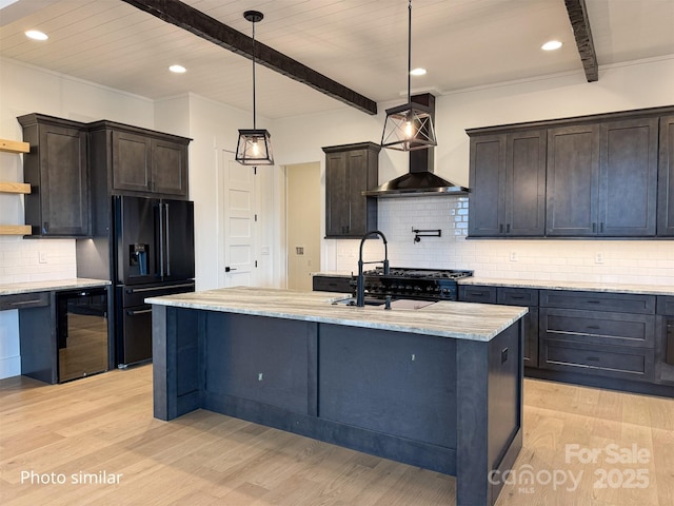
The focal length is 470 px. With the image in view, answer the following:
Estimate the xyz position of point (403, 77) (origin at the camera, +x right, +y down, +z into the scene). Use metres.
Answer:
(0.71, -1.85, 4.92)

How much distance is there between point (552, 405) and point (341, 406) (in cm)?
191

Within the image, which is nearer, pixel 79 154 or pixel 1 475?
pixel 1 475

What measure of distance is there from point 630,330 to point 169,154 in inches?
192

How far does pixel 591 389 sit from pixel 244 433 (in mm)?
3042

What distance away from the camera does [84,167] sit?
4.70 meters

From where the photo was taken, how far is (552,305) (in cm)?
427

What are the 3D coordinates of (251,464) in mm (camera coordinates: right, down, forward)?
(-508, 1250, 2756)

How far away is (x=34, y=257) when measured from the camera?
4.57m

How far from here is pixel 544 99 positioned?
193 inches

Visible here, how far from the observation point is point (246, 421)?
3357mm

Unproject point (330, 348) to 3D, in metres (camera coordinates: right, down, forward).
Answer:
(-0.04, 0.60, 2.92)

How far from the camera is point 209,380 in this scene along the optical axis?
3555mm

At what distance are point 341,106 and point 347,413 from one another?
14.3 ft

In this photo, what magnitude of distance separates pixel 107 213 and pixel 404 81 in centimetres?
338

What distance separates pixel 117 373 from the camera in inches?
180

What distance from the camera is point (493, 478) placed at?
237 centimetres

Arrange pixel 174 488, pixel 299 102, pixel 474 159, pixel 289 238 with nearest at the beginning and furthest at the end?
pixel 174 488, pixel 474 159, pixel 299 102, pixel 289 238

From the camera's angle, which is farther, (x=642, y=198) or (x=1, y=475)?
(x=642, y=198)

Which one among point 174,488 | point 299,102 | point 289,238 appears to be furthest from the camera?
point 289,238

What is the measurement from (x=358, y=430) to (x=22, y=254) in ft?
12.2

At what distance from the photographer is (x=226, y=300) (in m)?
3.17

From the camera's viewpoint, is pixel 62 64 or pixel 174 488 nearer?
pixel 174 488
